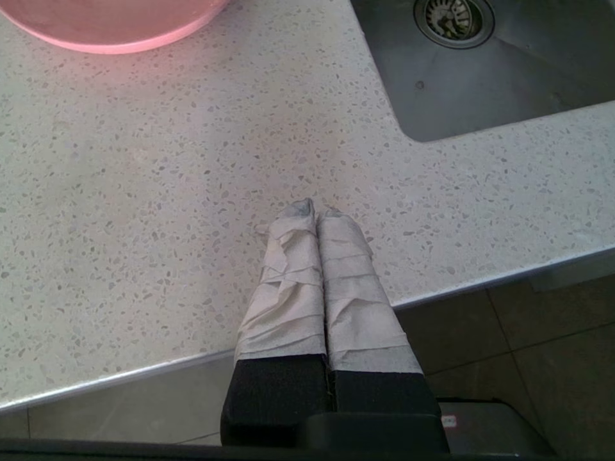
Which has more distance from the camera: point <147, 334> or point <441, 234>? Point <441, 234> is deeper.
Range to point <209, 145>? Roughly 269 mm.
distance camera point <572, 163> Looks like 293 mm.
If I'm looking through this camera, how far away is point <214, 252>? That's 246 mm.
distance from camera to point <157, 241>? 244 mm or so.
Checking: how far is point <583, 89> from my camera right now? 315 mm or so.
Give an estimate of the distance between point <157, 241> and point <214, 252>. My estimate is 35 mm.
